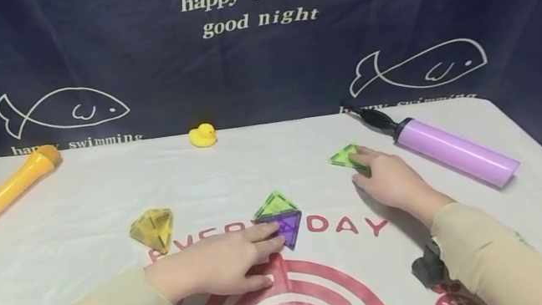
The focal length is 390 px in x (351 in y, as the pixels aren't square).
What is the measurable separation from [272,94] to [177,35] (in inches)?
8.60

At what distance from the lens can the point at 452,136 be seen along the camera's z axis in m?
0.675

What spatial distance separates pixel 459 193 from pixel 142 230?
0.456 metres

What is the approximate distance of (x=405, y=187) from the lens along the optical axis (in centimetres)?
56.3

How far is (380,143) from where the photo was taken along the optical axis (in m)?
0.713

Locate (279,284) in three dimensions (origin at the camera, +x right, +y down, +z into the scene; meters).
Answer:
(0.007, 0.186, 0.527)

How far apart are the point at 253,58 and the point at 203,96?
0.378ft

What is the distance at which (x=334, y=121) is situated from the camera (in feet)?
2.473

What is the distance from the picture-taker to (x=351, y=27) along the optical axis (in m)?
0.640

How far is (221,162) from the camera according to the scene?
0.691m

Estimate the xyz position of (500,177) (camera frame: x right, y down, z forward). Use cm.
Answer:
(32.1, 3.6, 64.3)

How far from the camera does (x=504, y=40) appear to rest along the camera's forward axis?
70.7 centimetres

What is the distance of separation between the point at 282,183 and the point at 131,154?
282 millimetres

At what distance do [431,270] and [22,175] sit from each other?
62.6 cm

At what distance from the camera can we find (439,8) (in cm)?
63.8

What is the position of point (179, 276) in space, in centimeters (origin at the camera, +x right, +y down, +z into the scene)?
(-10.0, 15.0, 42.9)

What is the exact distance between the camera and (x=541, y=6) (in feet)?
2.155
